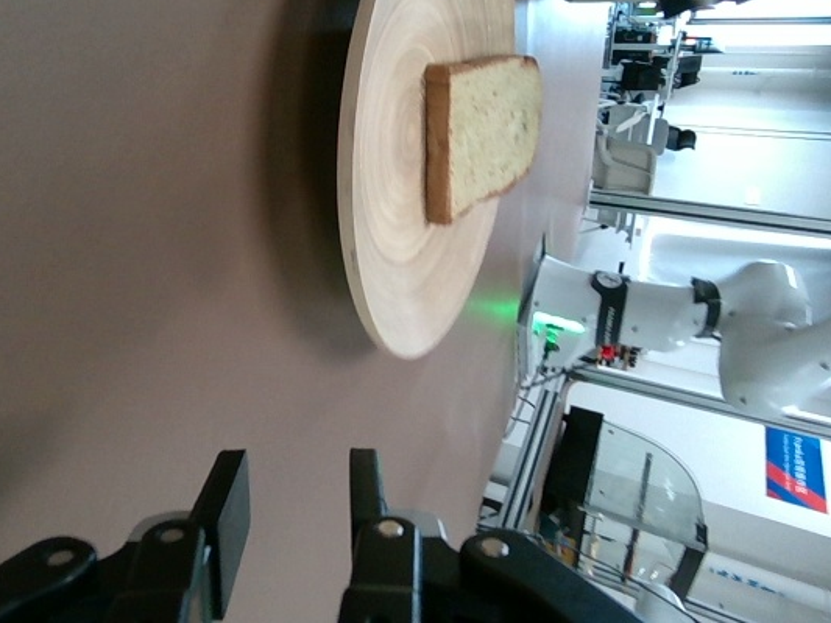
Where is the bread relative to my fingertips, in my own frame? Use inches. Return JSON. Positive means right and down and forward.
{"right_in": 4.6, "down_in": -5.9, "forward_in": 11.4}
